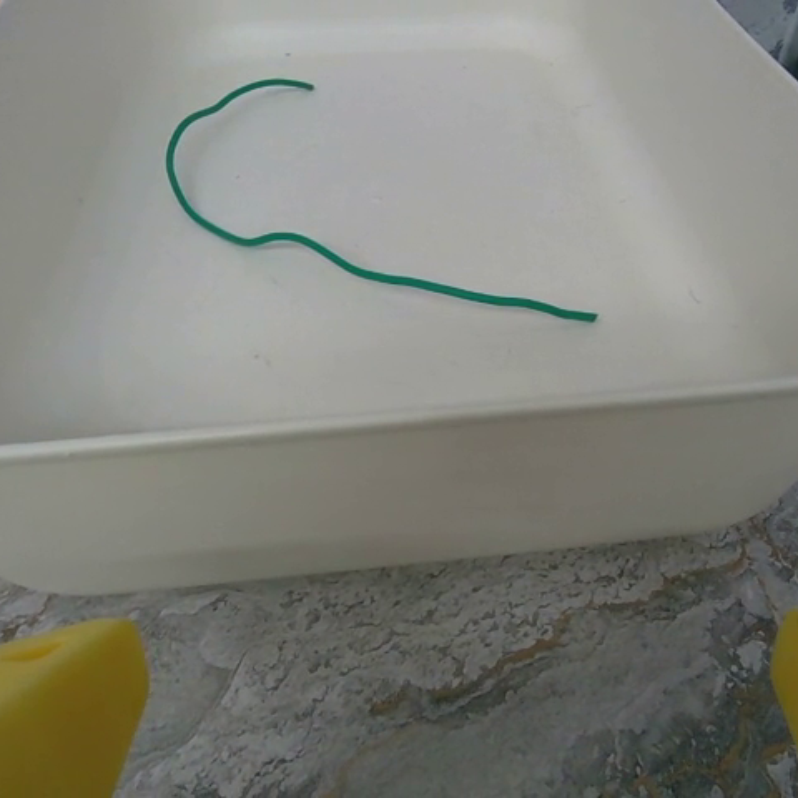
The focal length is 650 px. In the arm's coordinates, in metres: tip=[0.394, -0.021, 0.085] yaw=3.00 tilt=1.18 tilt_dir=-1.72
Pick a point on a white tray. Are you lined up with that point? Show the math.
White tray: pixel (160, 406)
Where the gripper would land if lowered straight down: (457, 765)
Offset right in the image ≈ -0.092 m
Offset up in the image ≈ 0.101 m
Image right, in the arm's axes = (cos(yaw), sin(yaw)) = (cos(3.00), sin(3.00)) = (-0.990, 0.141)
Image up, in the arm's axes = (-sin(yaw), cos(yaw)) = (-0.141, -0.990)
Move = offset right × image right + offset up × image up = -0.092 × (-0.990, 0.141) + 0.101 × (-0.141, -0.990) = (0.077, -0.113) m
New position = tip + move = (0.394, -0.021) + (0.077, -0.113) = (0.471, -0.134) m
Distance to move = √(0.077² + (-0.113)²) = 0.137 m
Lined up (within 0.02 m)? 0.137 ≥ 0.02, so no
